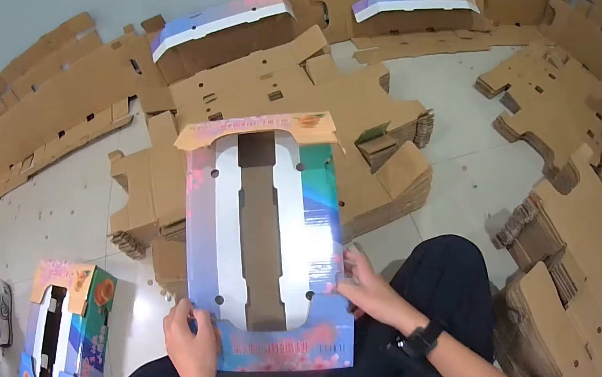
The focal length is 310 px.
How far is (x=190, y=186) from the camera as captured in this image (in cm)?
49.0

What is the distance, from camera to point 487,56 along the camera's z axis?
1.04 m

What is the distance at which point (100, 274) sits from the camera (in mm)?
611

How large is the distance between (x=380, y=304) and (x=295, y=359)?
15.6 centimetres

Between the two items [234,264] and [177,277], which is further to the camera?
[177,277]

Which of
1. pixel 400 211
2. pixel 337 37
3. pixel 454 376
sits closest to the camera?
pixel 454 376

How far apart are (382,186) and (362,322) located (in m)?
0.30

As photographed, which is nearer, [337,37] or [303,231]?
[303,231]

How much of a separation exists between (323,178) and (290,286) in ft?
0.57

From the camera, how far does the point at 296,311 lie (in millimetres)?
434

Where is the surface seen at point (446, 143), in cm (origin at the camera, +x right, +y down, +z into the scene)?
(39.7, -12.8, 79.0)

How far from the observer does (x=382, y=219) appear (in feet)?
2.16

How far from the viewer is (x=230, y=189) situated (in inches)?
18.95

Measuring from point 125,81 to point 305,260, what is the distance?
3.399 feet

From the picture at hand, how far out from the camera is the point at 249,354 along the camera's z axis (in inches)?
16.10

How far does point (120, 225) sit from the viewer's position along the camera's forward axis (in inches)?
25.31

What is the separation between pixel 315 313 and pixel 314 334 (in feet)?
0.11

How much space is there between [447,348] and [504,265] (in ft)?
1.35

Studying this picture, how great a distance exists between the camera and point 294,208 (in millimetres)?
481

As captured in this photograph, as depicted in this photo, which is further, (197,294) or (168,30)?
(168,30)

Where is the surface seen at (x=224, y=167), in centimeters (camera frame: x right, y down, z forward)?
(-12.3, -3.4, 49.4)

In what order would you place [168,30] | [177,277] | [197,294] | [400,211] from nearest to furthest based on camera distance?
[197,294]
[177,277]
[400,211]
[168,30]

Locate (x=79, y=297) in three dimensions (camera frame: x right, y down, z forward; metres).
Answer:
(-0.521, 0.245, 0.566)
